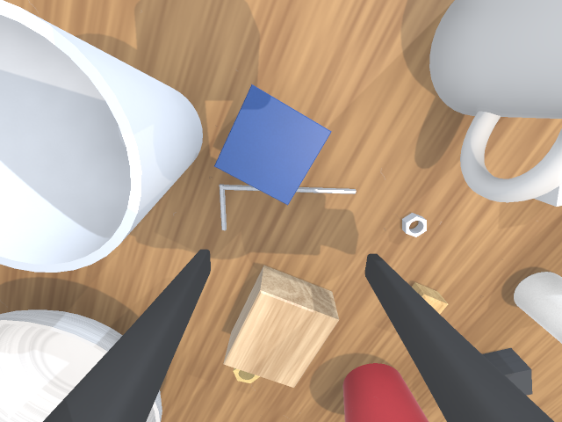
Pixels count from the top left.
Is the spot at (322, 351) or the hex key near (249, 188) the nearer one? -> the hex key near (249, 188)
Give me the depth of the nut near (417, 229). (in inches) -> 6.9 inches
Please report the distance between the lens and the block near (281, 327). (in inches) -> 6.7 inches
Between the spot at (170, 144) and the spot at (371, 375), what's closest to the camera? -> the spot at (170, 144)
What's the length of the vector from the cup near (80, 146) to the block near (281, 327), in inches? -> 5.9 inches
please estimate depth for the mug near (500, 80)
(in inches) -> 4.0 inches
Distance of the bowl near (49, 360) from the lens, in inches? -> 8.8 inches
